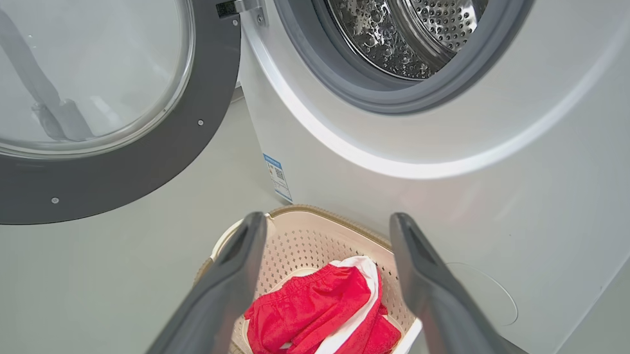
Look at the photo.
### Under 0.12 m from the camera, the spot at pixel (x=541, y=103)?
Nope.

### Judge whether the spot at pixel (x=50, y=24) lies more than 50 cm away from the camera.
Nope.

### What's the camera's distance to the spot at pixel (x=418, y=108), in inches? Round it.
15 in.

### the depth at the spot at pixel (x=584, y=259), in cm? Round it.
29 cm.

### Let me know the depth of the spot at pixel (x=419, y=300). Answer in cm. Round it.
8 cm.

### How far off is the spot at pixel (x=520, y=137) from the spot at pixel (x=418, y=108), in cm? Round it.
12 cm.

